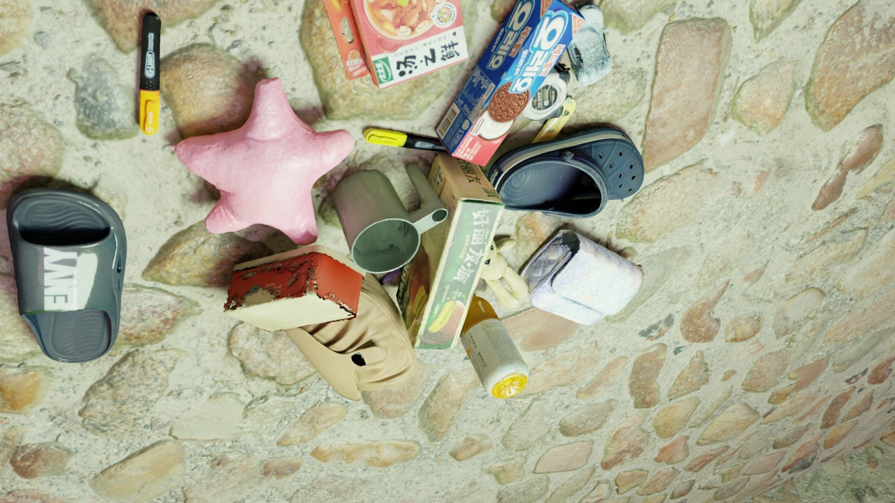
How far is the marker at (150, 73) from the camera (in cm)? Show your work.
Opposite edges: (150, 12), (148, 135)
Real span parallel to the image plane ≈ 11.8 cm
Apparent span = √((150 − 148)² + (135 − 12)²) = 123 px
Focal length ≈ 640 px
Depth = focal length × real span ÷ apparent span = 640 × 11.8 ÷ 123 = 61.4 cm
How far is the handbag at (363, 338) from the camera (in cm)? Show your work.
Opposite edges: (360, 290), (417, 370)
Real span parallel to the image plane ≈ 13.8 cm
Apparent span = √((417 − 360)² + (370 − 290)²) = 98 px
Depth = focal length × real span ÷ apparent span = 640 × 13.8 ÷ 98 = 90.1 cm
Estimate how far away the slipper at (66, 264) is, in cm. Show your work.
Opposite edges: (58, 187), (82, 362)
Real span parallel to the image plane ≈ 19.6 cm
Apparent span = √((82 − 58)² + (362 − 187)²) = 177 px
Depth = focal length × real span ÷ apparent span = 640 × 19.6 ÷ 177 = 70.9 cm
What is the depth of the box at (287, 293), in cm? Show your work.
Opposite edges: (226, 298), (365, 274)
Real span parallel to the image plane ≈ 17.1 cm
Apparent span = √((365 − 226)² + (298 − 274)²) = 141 px
Depth = focal length × real span ÷ apparent span = 640 × 17.1 ÷ 141 = 77.6 cm
